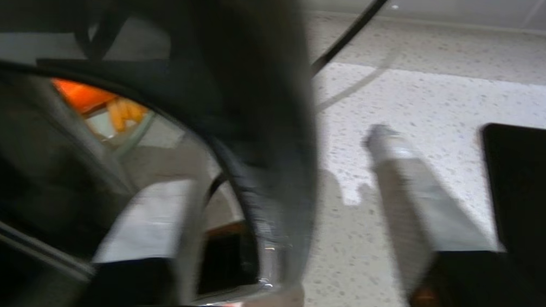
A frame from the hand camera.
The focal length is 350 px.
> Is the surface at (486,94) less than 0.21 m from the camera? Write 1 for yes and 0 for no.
0
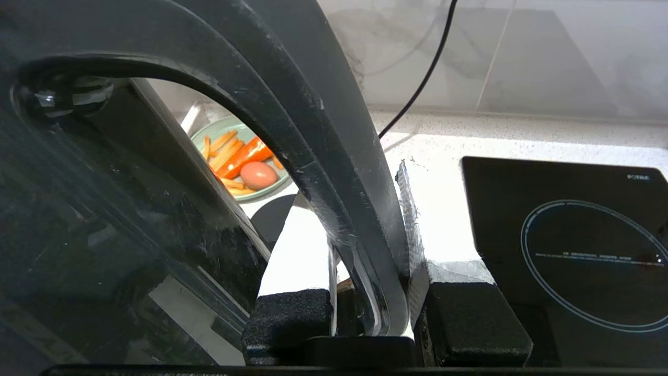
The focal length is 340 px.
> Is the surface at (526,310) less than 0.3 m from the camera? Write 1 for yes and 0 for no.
0
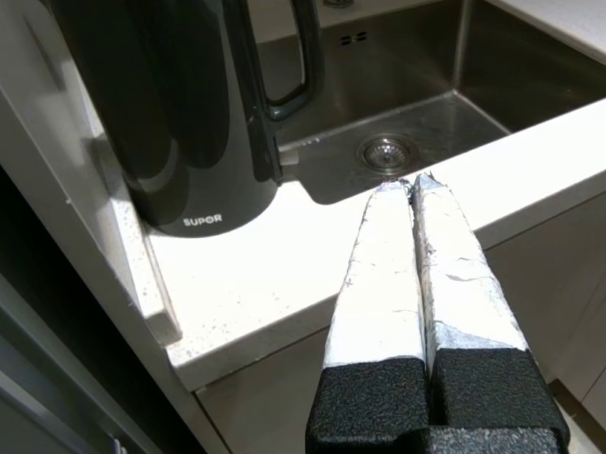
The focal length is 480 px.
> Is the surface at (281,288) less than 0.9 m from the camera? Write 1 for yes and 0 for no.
1
